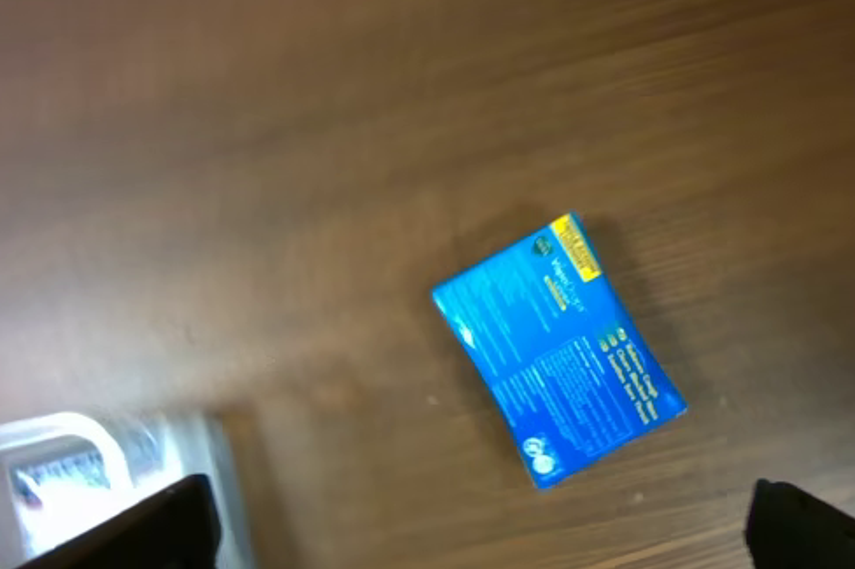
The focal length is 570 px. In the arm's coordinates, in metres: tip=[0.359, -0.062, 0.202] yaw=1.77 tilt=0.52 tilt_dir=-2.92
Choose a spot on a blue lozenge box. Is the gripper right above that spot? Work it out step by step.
Blue lozenge box: at (531, 309)
Spot straight below the gripper: (503, 405)
Gap right in the image ~ 0.013 m
Gap up in the image ~ 0.046 m
Image right, in the arm's axes = (cos(yaw), sin(yaw)) = (cos(1.77), sin(1.77)) = (-0.198, 0.980)
Image up, in the arm's axes = (-sin(yaw), cos(yaw)) = (-0.980, -0.198)
Move = gap right * image right + gap up * image up = 0.013 * (-0.198, 0.980) + 0.046 * (-0.980, -0.198) = (-0.048, 0.004) m
Target = tip + move = (0.359, -0.062) + (-0.048, 0.004) = (0.311, -0.058) m
Distance to move = sqrt((-0.048)**2 + 0.004**2) = 0.048 m
Lined up (within 0.02 m)? 0.048 >= 0.02, so no
